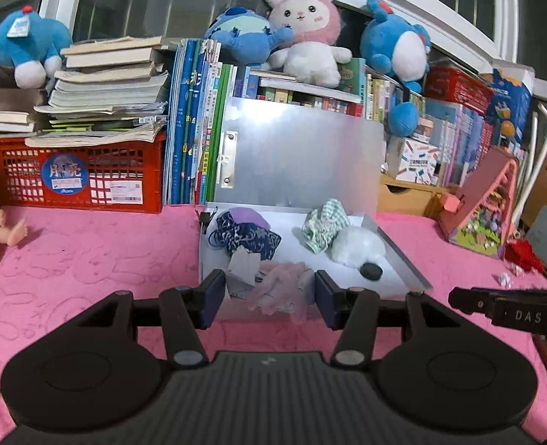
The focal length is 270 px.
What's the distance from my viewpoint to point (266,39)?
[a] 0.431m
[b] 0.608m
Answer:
[a]
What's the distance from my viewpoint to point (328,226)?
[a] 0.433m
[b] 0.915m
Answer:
[a]
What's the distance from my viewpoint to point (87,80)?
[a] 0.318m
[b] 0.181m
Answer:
[a]
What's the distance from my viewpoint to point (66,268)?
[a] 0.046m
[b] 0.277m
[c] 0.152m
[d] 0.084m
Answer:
[b]
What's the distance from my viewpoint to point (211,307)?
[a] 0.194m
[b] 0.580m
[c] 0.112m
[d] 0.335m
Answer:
[c]
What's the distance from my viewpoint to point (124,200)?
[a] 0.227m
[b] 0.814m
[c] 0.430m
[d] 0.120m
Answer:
[c]
